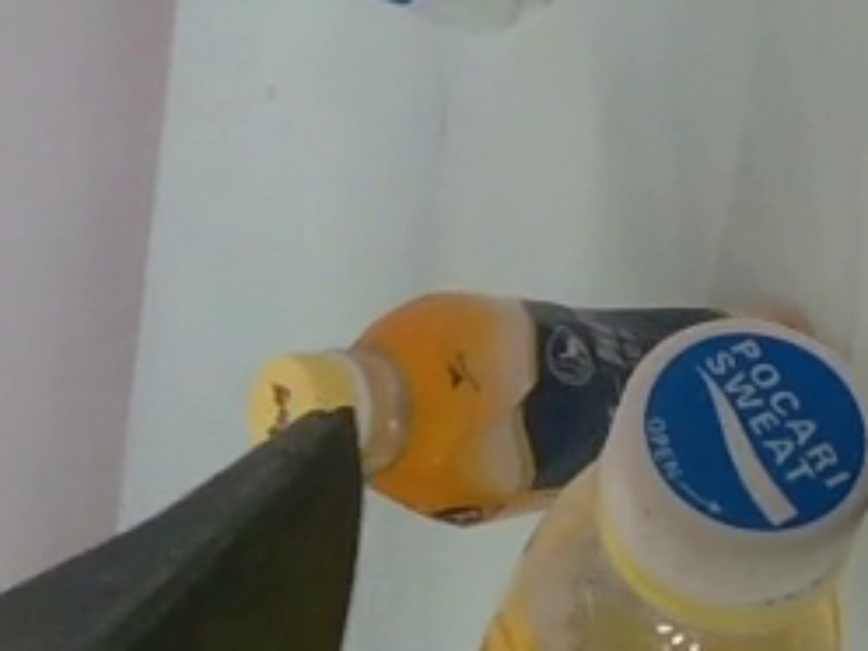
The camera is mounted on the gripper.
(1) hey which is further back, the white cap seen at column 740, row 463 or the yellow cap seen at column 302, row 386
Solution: yellow cap
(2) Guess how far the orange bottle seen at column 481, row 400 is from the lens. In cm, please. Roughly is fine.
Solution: 36
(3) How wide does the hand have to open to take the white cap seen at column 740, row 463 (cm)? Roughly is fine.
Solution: 3
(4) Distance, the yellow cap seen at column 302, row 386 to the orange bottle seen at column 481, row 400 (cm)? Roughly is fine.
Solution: 5
